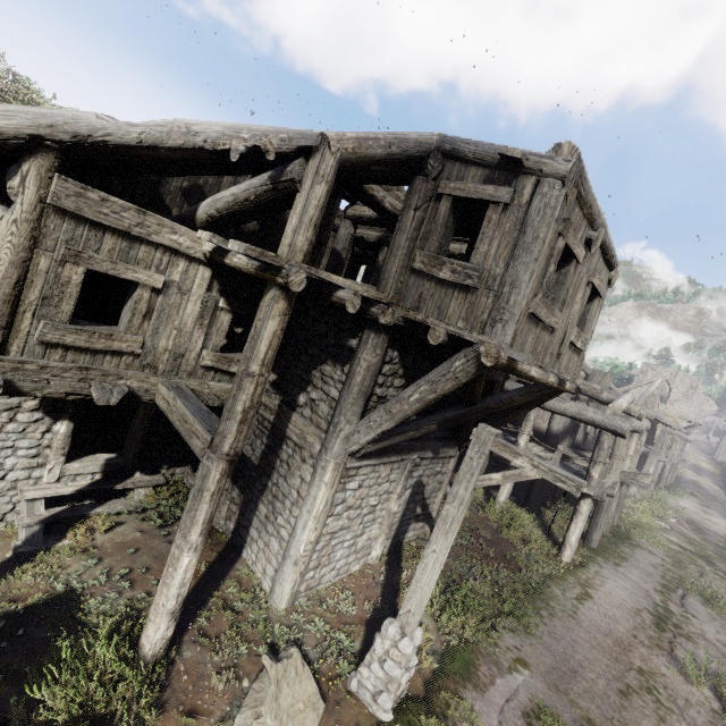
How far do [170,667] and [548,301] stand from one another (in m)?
8.49

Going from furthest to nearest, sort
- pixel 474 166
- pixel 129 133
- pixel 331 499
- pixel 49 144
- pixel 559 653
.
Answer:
pixel 559 653 → pixel 331 499 → pixel 474 166 → pixel 129 133 → pixel 49 144

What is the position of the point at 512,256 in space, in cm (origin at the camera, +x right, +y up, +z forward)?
(215, 153, 522)

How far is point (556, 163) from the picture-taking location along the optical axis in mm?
5008

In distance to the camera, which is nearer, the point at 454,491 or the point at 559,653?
the point at 454,491

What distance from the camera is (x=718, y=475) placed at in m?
48.4

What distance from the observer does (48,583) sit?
6566 mm

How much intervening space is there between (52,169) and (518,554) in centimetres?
1374

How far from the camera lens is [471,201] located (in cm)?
589

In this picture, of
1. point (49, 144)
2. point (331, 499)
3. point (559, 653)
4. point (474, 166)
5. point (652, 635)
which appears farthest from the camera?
point (652, 635)

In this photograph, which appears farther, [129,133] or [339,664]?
[339,664]

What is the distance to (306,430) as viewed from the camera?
7195 millimetres

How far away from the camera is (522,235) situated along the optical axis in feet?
16.9

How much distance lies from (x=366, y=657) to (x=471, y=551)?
5374 mm

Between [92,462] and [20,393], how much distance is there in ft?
12.5

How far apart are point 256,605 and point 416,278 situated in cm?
687

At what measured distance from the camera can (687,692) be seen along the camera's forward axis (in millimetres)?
7695

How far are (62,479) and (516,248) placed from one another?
10.3 meters

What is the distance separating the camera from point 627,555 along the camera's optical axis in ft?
43.7

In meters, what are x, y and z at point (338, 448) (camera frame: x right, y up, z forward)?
(-0.45, -1.59, 6.72)

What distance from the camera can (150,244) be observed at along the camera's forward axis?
5.90 m

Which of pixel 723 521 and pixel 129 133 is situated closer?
pixel 129 133

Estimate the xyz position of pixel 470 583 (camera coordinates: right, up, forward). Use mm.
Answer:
(2679, -5513, 9070)
